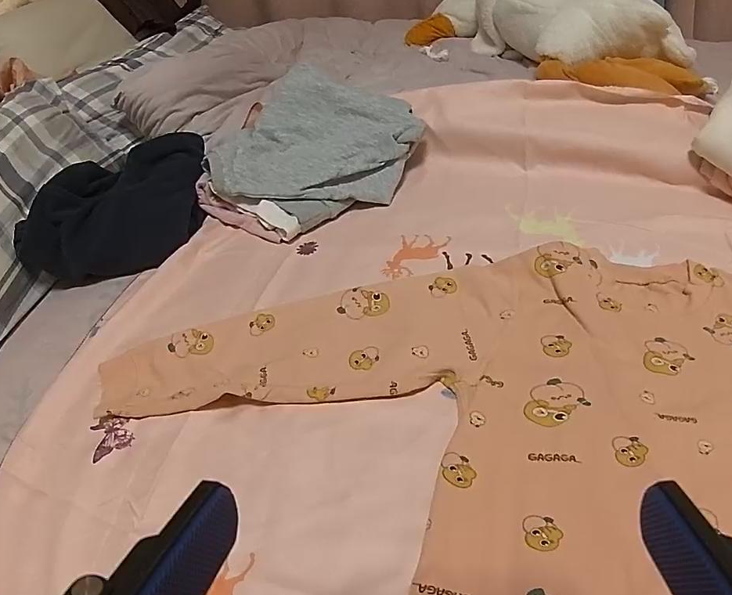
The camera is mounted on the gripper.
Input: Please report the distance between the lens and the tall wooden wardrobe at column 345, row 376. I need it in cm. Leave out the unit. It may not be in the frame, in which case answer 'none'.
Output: none
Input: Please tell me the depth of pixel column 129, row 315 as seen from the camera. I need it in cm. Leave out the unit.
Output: 49.4
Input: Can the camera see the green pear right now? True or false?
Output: False.
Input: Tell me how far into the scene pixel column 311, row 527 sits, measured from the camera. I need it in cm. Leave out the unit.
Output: 28.2
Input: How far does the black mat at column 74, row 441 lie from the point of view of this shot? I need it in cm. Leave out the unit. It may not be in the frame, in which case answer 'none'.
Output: none
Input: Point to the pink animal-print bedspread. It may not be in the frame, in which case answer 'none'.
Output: column 317, row 526
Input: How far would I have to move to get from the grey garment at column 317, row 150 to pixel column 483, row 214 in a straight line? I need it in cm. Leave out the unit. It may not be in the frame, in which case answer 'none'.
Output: 23.3
